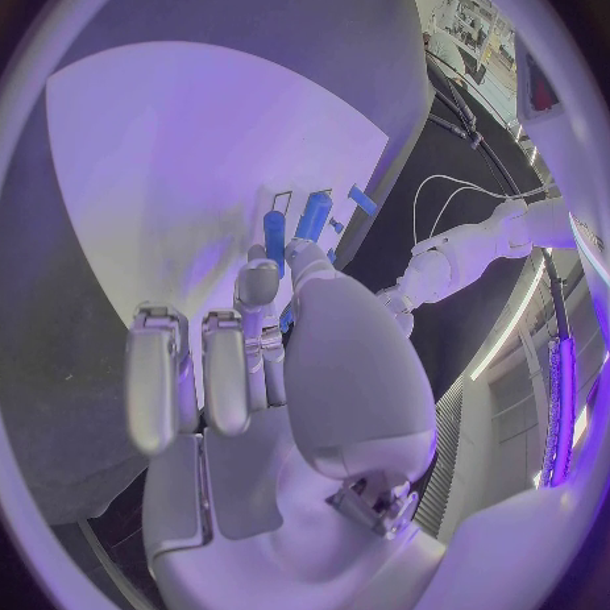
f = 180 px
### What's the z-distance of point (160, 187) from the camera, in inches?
2.3

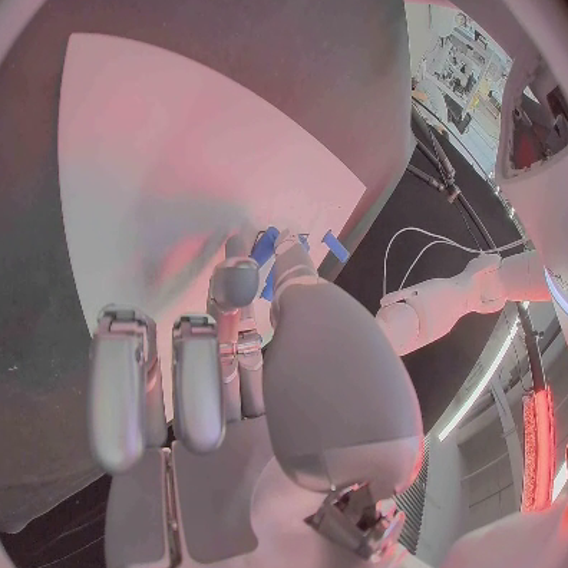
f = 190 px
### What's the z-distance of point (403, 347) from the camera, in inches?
13.8

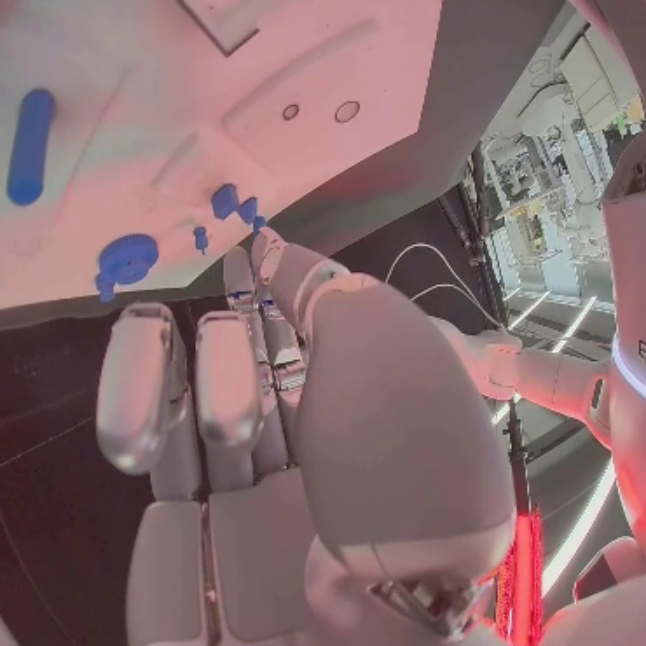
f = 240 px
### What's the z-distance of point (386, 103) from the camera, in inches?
7.0

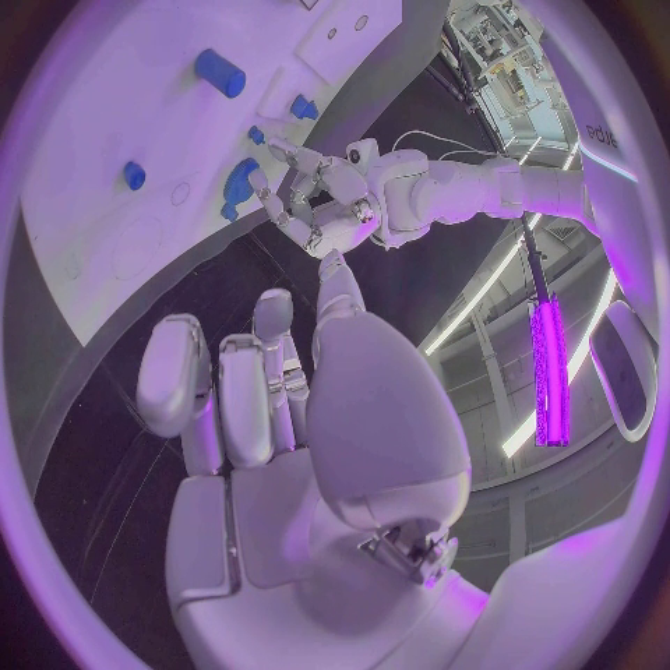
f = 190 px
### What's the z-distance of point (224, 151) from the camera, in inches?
6.1

